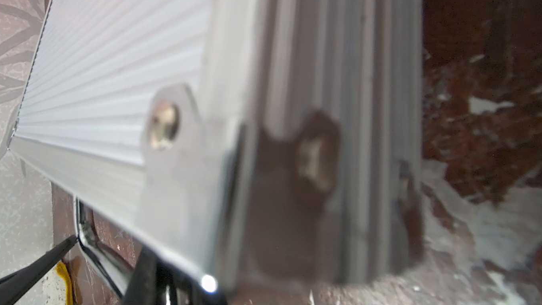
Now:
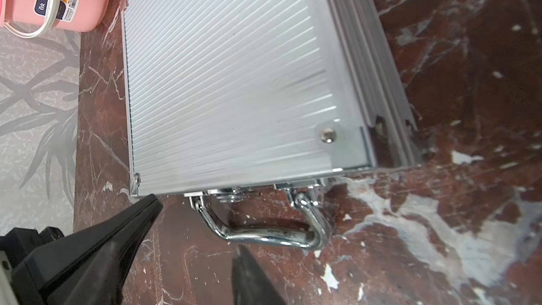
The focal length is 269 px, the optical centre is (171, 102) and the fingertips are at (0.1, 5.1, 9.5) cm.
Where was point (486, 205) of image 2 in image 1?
[514, 166]
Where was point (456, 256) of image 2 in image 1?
[467, 233]
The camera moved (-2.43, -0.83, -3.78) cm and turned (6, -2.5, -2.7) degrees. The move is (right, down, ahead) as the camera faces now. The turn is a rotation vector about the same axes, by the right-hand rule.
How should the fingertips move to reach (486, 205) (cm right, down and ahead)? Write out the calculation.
Match in image 1: (514, 166)
Lens distortion: small
Without the rotation = (514, 166) rotated by (-6, 2.5, 2.7) degrees = (556, 220)
Disparity in x = 556 - 486 = 70 px
Pixels from centre = 556 - 171 = 385 px
Depth = (focal length * move right - pixels from centre * move ahead) / disparity = (269 * (-2.43) - 385 * (-3.78)) / 70 = (-653.67 - (-1455.3)) / 70 = 801.63 / 70 = 11.5 cm
Right of the camera ~ 13.6 cm
Down from the camera ~ 4.1 cm
From the fingertips = (right, down, depth) - fingertips = (13.6, 4.1, 11.5) - (0.1, 5.1, 9.5) = (13.5, -1.0, 2.0) cm
Is that point where the fingertips would close? no
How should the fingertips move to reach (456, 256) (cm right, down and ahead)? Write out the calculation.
Match in image 1: (467, 233)
Lens distortion: small
Without the rotation = (467, 233) rotated by (-6, 2.5, 2.7) degrees = (507, 294)
Disparity in x = 507 - 456 = 51 px
Pixels from centre = 507 - 171 = 336 px
Depth = (focal length * move right - pixels from centre * move ahead) / disparity = (269 * (-2.43) - 336 * (-3.78)) / 51 = (-653.67 - (-1270.08)) / 51 = 616.41 / 51 = 12.1 cm
Right of the camera ~ 12.9 cm
Down from the camera ~ 6.5 cm
From the fingertips = (right, down, depth) - fingertips = (12.9, 6.5, 12.1) - (0.1, 5.1, 9.5) = (12.8, 1.4, 2.6) cm
Is that point where the fingertips would close? no
